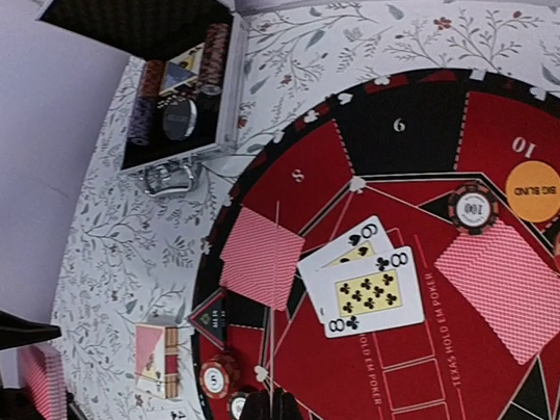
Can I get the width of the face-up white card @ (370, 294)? I'd say 60 mm.
